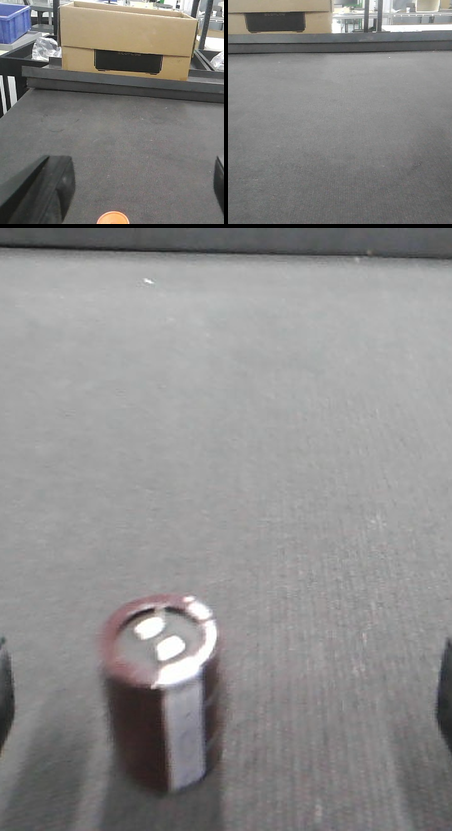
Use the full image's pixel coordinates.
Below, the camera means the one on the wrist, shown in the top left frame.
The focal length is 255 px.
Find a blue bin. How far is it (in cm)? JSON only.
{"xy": [4, 22], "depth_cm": 134.9}
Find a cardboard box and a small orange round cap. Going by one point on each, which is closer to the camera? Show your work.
Cardboard box: pixel (128, 40), depth ~ 86.9 cm
Small orange round cap: pixel (113, 223), depth ~ 35.7 cm
Compare the depths: 35.7 < 86.9
Answer: small orange round cap
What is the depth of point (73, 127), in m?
0.706
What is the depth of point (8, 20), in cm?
135.8
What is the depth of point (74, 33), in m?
0.842
